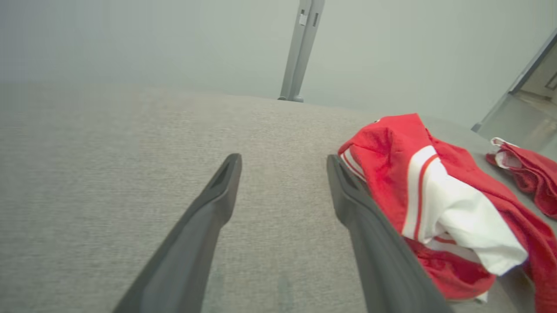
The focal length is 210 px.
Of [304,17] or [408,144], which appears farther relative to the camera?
[304,17]

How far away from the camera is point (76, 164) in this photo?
19.6 cm

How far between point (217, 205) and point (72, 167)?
0.684 ft

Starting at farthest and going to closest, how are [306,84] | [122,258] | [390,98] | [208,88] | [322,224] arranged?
[390,98]
[306,84]
[208,88]
[322,224]
[122,258]

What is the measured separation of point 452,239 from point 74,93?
18.50 inches

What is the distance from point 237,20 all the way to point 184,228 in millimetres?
635

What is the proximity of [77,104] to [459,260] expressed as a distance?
449mm

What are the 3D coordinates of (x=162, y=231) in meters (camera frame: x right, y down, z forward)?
(-0.092, 0.065, 0.165)

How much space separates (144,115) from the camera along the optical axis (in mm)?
277

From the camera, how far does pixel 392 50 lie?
2.357 feet

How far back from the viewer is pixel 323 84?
0.758m

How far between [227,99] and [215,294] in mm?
296

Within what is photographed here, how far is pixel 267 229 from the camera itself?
184 millimetres

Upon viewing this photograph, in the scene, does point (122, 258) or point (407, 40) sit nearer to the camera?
point (122, 258)

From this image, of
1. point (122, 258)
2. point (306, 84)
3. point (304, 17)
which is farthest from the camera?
point (306, 84)

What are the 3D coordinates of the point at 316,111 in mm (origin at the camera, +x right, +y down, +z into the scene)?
(71, -70, 394)

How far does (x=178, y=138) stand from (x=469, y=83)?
114.2cm

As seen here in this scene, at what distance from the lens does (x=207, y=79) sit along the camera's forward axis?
65.6 centimetres

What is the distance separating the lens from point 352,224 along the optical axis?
7.7 centimetres

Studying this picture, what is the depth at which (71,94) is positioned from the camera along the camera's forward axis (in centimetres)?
28.8

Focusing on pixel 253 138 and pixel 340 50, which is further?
pixel 340 50

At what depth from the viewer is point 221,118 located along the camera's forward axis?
30.6 cm

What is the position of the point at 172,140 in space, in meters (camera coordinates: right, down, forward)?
(-0.125, -0.011, 0.247)
